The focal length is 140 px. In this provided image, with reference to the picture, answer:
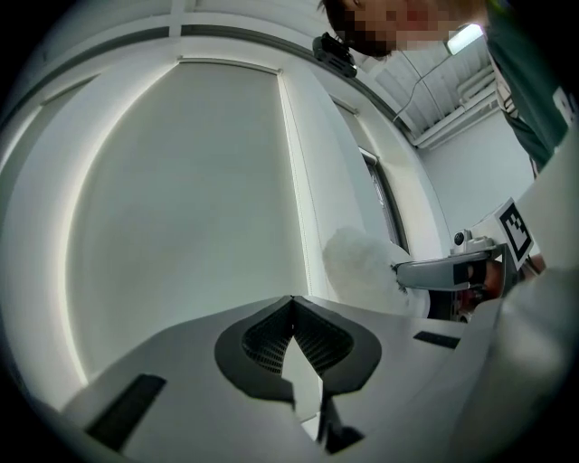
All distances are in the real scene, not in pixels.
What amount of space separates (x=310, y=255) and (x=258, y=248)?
140mm

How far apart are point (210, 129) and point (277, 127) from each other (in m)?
0.263

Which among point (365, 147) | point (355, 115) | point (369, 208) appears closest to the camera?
point (369, 208)

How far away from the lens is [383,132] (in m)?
0.822

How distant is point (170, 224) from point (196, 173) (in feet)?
0.512

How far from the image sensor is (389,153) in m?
0.816

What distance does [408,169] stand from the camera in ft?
2.339

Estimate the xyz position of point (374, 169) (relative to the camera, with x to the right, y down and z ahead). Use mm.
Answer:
(646, -486, 900)

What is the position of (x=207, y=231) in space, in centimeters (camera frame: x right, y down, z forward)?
(-19.7, -0.2, 29.4)

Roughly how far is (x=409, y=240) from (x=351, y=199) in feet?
2.783

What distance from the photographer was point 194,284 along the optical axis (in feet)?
0.836

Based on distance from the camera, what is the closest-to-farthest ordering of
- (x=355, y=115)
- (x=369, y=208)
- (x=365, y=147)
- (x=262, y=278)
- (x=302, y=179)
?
(x=369, y=208) → (x=262, y=278) → (x=302, y=179) → (x=365, y=147) → (x=355, y=115)

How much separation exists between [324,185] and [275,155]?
0.230 meters

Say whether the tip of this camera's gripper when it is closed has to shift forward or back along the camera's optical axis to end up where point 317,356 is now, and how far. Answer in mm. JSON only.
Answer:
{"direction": "back", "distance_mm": 38}

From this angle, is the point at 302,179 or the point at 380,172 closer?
the point at 302,179

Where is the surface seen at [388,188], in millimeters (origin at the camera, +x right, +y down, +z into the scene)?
(715, -324, 852)

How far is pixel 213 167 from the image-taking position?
0.338 m

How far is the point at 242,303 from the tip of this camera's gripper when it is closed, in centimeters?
23.8

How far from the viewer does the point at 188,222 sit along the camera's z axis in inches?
11.06

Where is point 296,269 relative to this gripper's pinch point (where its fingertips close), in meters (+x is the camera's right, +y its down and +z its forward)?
(0.007, 0.047, 0.248)

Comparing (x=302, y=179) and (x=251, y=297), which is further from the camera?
(x=302, y=179)

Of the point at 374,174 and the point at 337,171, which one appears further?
the point at 374,174

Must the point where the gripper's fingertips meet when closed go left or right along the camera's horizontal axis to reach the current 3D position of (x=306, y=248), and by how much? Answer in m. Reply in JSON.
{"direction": "right", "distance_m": 0.035}

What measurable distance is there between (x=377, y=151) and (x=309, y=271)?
113.8 cm

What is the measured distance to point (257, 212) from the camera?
1.170 feet

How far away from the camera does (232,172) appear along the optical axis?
1.167 ft

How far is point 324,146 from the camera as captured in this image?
32.7 centimetres
